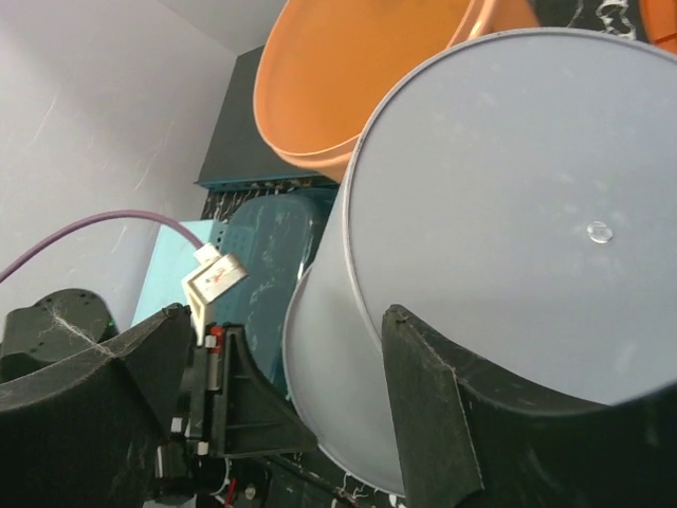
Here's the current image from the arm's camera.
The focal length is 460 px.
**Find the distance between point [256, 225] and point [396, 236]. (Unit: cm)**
57.0 centimeters

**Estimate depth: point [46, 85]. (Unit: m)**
0.742 meters

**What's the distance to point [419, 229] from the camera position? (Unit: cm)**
16.6 centimeters

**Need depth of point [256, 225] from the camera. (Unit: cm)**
71.2 centimeters

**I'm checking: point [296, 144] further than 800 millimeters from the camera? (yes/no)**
no

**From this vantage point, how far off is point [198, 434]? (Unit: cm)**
33.4 centimeters

